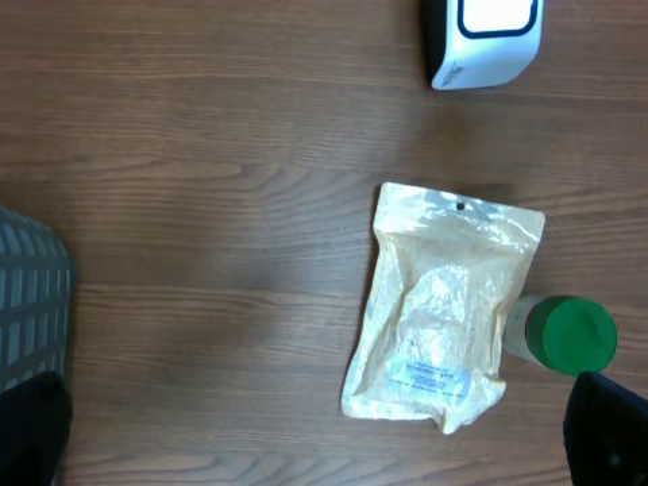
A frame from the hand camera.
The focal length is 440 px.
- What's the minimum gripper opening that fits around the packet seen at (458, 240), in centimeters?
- Approximately 13.1 centimeters
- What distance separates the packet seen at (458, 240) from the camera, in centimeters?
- Approximately 41.9 centimeters
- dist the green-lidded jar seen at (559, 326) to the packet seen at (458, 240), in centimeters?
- Approximately 11.1 centimeters
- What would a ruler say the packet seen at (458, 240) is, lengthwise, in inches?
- Approximately 8.5 inches
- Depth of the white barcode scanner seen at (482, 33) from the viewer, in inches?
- Approximately 15.1 inches
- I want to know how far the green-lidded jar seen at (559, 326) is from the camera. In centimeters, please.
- Approximately 36.0 centimeters
